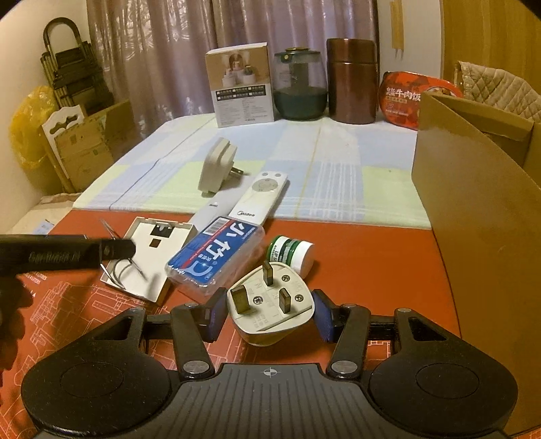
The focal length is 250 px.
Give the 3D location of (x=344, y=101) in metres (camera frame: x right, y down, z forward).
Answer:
(0.163, -0.284, 0.474)

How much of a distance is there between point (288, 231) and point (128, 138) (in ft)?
3.814

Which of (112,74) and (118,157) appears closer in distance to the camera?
(118,157)

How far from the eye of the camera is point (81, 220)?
0.339 metres

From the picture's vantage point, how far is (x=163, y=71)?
1283 mm

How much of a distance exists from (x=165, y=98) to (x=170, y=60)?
27.4 centimetres

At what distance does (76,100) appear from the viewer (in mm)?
1169

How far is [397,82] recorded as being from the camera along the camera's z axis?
430 millimetres

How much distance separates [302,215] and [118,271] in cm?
21.1

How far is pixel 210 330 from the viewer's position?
0.310 feet

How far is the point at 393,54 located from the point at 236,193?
1025 millimetres

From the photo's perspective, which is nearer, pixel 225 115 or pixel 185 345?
pixel 185 345

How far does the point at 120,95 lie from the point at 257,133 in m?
1.655

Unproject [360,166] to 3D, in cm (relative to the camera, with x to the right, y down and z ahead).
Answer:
(13.6, -9.9, 34.9)

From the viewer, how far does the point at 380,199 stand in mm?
287

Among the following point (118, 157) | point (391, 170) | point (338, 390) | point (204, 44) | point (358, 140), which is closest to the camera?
point (338, 390)

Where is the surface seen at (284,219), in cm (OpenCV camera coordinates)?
(1.7, -1.6, 28.1)

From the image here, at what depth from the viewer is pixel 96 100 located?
1.348 metres

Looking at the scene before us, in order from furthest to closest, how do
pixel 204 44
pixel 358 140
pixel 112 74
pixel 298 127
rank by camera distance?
pixel 112 74 > pixel 204 44 > pixel 298 127 > pixel 358 140

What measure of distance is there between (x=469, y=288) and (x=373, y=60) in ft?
1.582

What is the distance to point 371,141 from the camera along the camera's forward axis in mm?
417

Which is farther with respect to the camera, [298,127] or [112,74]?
[112,74]

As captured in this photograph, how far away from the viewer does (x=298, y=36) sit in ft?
3.417
